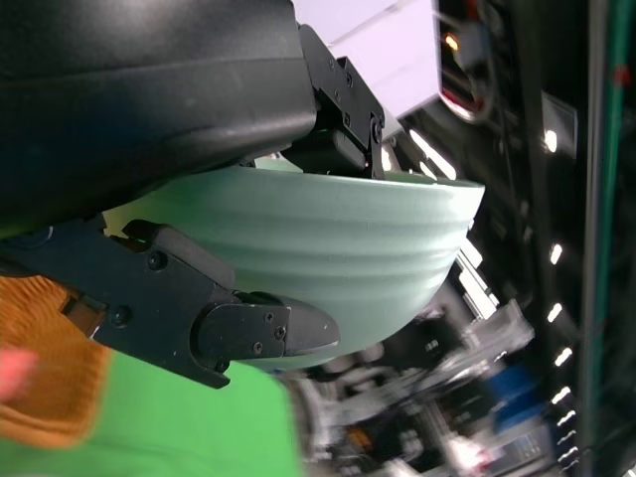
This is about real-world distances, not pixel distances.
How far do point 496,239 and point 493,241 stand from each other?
0.173 feet

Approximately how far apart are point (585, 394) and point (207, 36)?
6.193 m

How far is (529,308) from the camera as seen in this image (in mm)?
5450

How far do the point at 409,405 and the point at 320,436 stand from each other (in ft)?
2.356

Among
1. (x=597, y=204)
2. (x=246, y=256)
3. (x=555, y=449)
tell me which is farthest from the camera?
(x=555, y=449)

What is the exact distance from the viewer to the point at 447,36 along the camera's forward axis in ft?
13.534

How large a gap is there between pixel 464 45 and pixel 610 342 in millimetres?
3804

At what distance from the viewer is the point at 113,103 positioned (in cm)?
5.2

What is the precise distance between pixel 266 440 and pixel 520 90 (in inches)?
154.30

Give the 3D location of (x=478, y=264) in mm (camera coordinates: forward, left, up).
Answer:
(5646, -2230, -364)

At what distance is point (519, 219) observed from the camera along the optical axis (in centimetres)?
487.3

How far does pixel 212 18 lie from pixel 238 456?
2.064ft

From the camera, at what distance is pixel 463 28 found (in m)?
3.837

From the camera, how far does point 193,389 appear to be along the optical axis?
55.6 centimetres

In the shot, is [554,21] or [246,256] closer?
[246,256]

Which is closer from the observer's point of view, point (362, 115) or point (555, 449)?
point (362, 115)

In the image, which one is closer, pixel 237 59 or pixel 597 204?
pixel 237 59

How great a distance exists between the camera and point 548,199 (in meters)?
4.044

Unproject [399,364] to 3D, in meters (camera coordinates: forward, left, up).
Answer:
(1.943, -0.376, -0.620)

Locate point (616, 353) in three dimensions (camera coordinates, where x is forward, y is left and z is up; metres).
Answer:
(4.545, -3.446, -1.340)

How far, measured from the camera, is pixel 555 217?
4190 mm

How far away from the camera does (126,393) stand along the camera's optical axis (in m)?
0.446

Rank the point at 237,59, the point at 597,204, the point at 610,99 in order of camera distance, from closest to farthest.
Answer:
the point at 237,59 < the point at 610,99 < the point at 597,204
